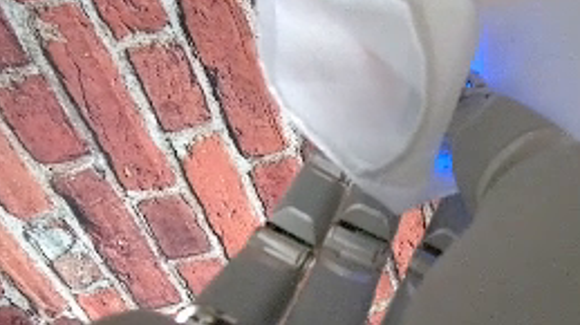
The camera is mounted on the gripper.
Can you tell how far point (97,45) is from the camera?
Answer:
The depth is 0.572 meters.
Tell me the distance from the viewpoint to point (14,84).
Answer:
0.592 meters, roughly.
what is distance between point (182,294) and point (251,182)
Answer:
About 0.186 meters apart.
